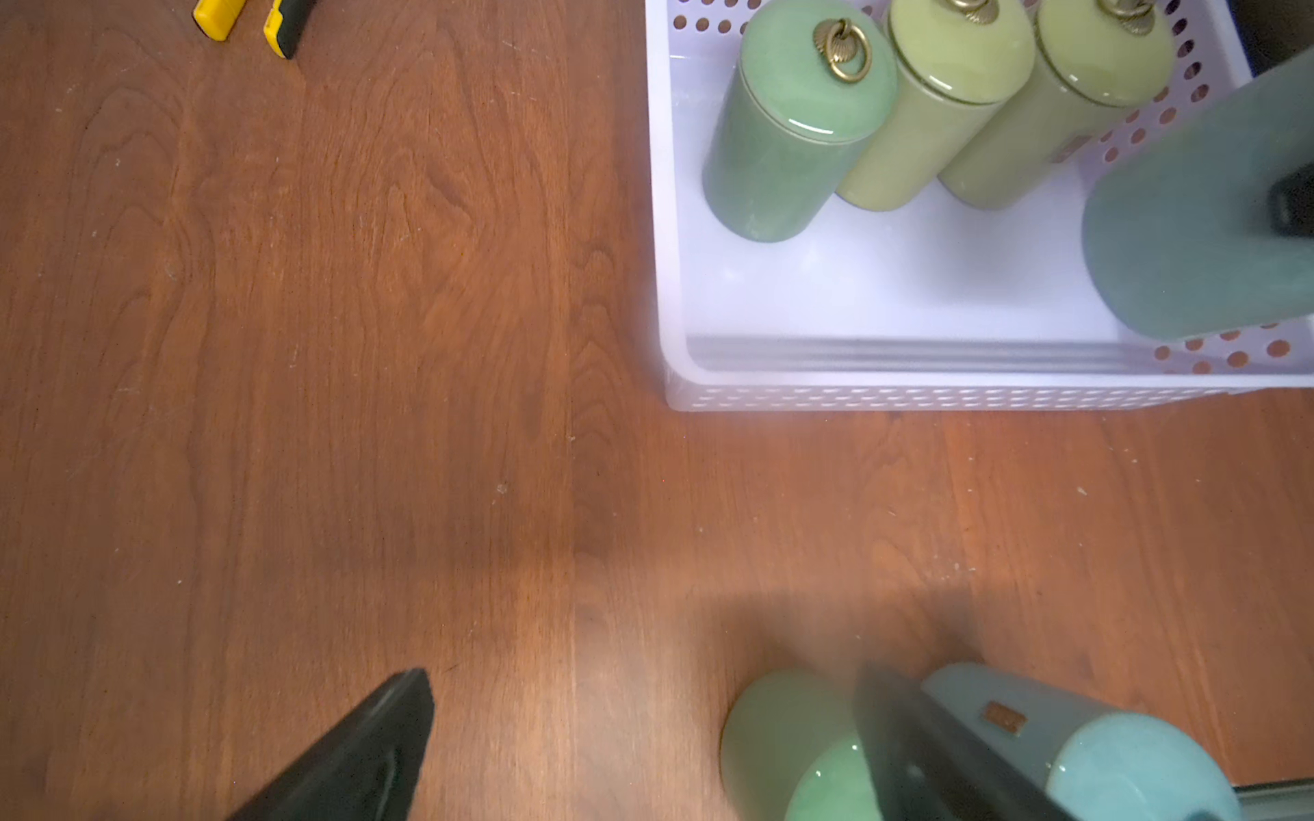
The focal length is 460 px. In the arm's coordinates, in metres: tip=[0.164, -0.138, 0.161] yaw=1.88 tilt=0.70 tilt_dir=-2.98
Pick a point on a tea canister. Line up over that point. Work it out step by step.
Tea canister: pixel (1106, 53)
Where the gripper would land: (612, 588)
Error right in the picture ≈ 0.251 m
Error up in the picture ≈ 0.257 m
Picture right, in the arm's axes = (cos(yaw), sin(yaw)) = (cos(1.88), sin(1.88)) = (-0.304, 0.953)
Picture up, in the arm's axes = (-sin(yaw), cos(yaw)) = (-0.953, -0.304)
Move = error right × picture right + error up × picture up = 0.251 × (-0.304, 0.953) + 0.257 × (-0.953, -0.304) = (-0.321, 0.161) m
New position = tip + move = (0.164, -0.138) + (-0.321, 0.161) = (-0.157, 0.023) m
Distance to move = √((-0.321)² + 0.161²) = 0.359 m
Lined up before the move (within 0.02 m)? 0.359 ≥ 0.02, so no
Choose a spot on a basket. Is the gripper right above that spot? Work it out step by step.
Basket: pixel (864, 315)
Where the gripper would land: (612, 588)
Error right in the picture ≈ 0.159 m
Error up in the picture ≈ 0.154 m
Picture right, in the arm's axes = (cos(yaw), sin(yaw)) = (cos(1.88), sin(1.88)) = (-0.304, 0.953)
Picture up, in the arm's axes = (-sin(yaw), cos(yaw)) = (-0.953, -0.304)
Move = error right × picture right + error up × picture up = 0.159 × (-0.304, 0.953) + 0.154 × (-0.953, -0.304) = (-0.195, 0.105) m
New position = tip + move = (0.164, -0.138) + (-0.195, 0.105) = (-0.031, -0.033) m
Distance to move = √((-0.195)² + 0.105²) = 0.221 m
Lined up (within 0.02 m)? 0.221 ≥ 0.02, so no
